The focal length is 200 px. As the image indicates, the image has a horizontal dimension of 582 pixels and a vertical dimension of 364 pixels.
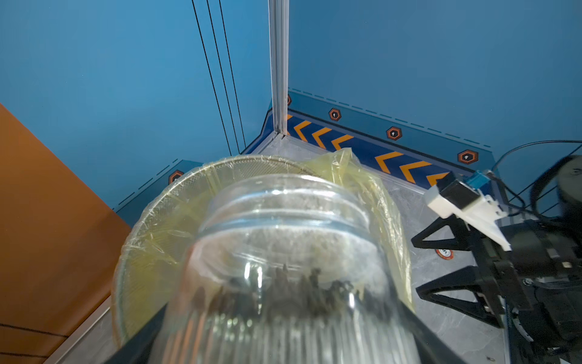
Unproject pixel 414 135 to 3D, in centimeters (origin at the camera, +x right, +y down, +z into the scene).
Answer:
(39.0, -12.1, 61.3)

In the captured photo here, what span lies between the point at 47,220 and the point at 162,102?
0.259 meters

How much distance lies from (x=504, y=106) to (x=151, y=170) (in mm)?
808

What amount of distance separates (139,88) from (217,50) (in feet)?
0.657

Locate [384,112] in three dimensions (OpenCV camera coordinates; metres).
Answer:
(0.301, -0.189, 0.615)

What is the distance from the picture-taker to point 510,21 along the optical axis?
386mm

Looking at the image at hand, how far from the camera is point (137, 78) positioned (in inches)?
14.09

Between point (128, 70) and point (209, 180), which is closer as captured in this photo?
point (209, 180)

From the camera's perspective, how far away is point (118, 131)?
1.188 ft

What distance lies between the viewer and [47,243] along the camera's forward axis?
331 mm

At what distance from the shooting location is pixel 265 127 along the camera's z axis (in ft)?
2.604

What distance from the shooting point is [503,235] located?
235 mm

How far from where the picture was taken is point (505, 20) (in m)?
0.388

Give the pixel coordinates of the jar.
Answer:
[284,220]

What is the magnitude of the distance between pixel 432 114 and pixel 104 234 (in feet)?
2.694

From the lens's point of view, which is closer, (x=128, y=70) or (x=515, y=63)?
(x=128, y=70)

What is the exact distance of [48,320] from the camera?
1.232ft

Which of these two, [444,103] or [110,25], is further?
[444,103]
